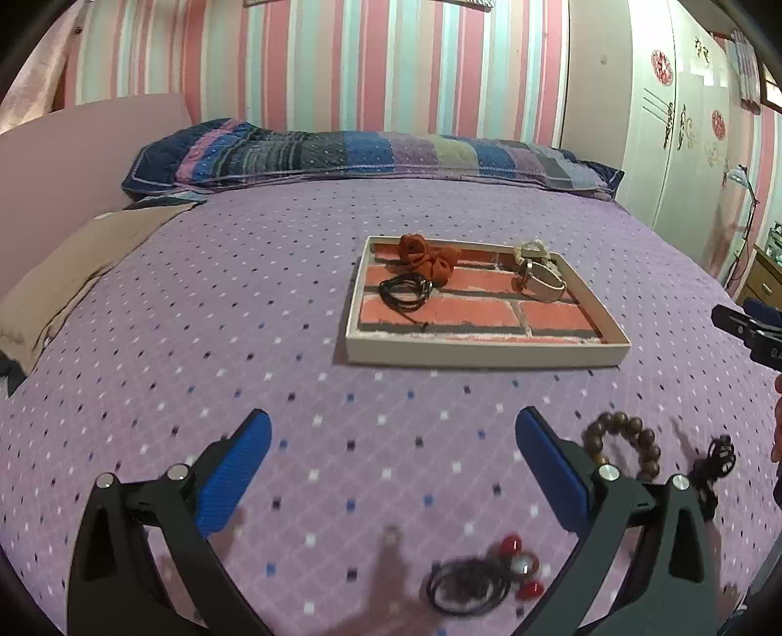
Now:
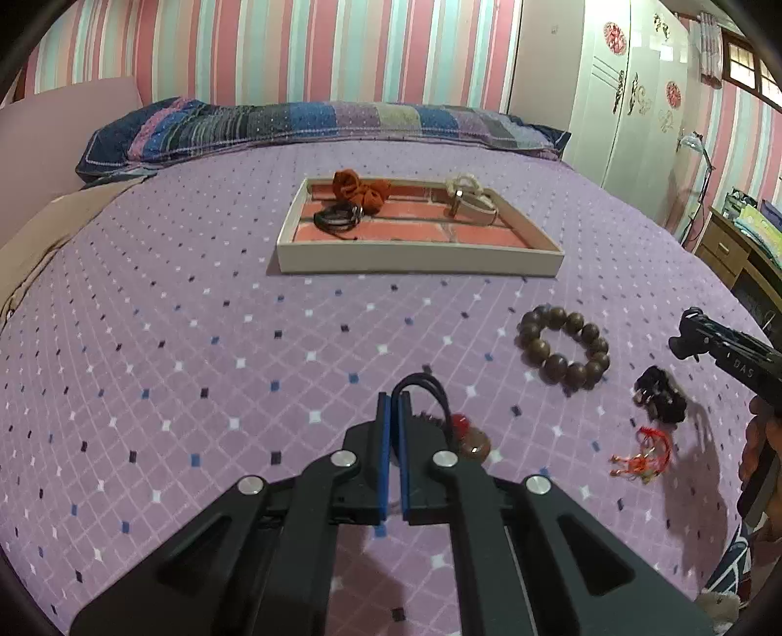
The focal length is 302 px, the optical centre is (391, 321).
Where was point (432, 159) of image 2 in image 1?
[493, 207]
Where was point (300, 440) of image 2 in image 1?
[376, 560]
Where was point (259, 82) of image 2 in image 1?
[311, 107]
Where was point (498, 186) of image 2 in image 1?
[561, 244]
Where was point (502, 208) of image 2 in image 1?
[570, 282]
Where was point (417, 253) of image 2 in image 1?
[492, 353]
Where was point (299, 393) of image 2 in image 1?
[375, 515]
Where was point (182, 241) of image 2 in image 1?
[236, 300]
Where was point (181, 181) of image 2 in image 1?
[232, 216]
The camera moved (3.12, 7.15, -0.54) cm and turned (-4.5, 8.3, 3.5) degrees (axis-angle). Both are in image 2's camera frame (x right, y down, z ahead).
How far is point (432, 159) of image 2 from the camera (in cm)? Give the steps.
Match in image 1: (493, 207)
Lens distortion: too large to triangulate
Estimated depth ≈ 75.3 cm
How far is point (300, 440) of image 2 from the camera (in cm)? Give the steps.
Match in image 1: (376, 560)
Lens distortion: too large to triangulate
Estimated depth ≈ 16.3 cm
